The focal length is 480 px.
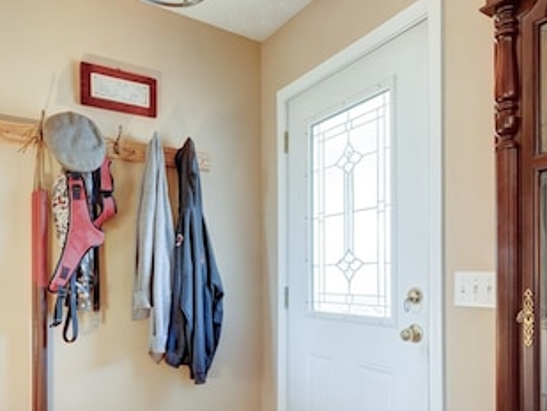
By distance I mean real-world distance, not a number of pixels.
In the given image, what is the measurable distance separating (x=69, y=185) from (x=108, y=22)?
811 millimetres

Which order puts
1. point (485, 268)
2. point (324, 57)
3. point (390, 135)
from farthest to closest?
point (324, 57) → point (390, 135) → point (485, 268)

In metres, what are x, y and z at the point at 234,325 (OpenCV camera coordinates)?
(-0.20, 0.64, 2.50)

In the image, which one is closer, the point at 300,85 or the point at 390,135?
the point at 390,135

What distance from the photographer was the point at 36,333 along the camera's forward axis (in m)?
1.95

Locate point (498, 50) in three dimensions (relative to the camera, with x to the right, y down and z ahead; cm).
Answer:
(51, -35, 112)

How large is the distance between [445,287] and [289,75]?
4.66ft

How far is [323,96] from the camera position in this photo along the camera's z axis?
2289mm

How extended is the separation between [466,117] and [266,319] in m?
1.48

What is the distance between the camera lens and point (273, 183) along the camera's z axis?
101 inches

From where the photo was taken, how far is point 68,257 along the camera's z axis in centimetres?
194

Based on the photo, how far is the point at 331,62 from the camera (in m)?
2.20

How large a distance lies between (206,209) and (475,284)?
1427 mm

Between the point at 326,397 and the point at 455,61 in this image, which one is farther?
the point at 326,397

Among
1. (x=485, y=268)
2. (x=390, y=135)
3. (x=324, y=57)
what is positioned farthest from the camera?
(x=324, y=57)

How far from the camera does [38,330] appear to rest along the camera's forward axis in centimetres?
195

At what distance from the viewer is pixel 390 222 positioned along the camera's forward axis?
1855 mm

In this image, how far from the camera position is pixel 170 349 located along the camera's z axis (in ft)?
6.98

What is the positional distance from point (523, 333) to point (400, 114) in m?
1.06

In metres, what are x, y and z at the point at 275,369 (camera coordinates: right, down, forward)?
(0.01, 0.87, 2.44)

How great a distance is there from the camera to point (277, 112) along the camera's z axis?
8.48 ft

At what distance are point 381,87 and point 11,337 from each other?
178 centimetres
